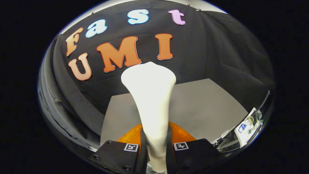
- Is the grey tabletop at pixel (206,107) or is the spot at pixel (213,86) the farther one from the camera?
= spot at pixel (213,86)
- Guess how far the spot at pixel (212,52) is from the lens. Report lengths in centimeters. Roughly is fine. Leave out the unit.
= 75
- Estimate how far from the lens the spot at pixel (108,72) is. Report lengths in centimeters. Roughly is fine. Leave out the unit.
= 67
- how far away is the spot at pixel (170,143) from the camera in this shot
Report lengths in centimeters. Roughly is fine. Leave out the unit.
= 7
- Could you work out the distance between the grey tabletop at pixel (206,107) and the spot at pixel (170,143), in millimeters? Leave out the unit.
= 211
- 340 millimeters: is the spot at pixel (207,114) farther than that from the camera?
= no
